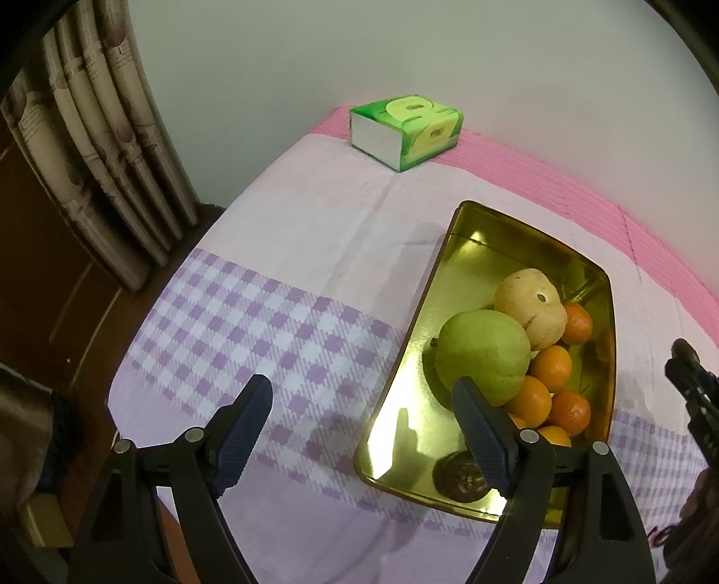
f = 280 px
Input: In terms of distance to the camera, which is greater: the point at (140, 278) or the point at (441, 300)?
Output: The point at (140, 278).
Input: Where in the image do you see a pale yellow fruit, and how far from the camera (in cm)? If it isn't there, say "absent".
Output: (530, 303), 17 cm
Input: Do you see a green fruit anywhere?
Output: Yes.
